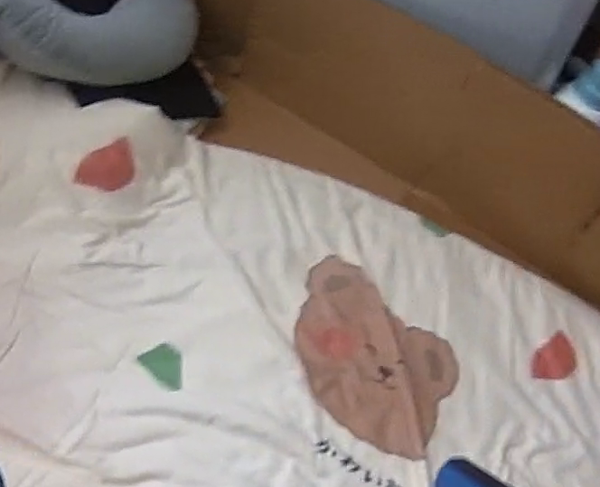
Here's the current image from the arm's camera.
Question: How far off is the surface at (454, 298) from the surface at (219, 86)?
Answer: ~17.9 inches

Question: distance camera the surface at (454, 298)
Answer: I'd say 31.4 inches.

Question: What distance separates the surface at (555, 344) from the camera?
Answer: Estimated at 31.1 inches.

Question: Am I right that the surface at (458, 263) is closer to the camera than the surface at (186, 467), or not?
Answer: No

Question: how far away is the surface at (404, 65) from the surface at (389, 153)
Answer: 5.5 inches

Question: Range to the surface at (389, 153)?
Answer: The surface at (389, 153) sits about 35.8 inches away.

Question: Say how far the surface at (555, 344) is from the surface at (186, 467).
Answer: approx 18.8 inches

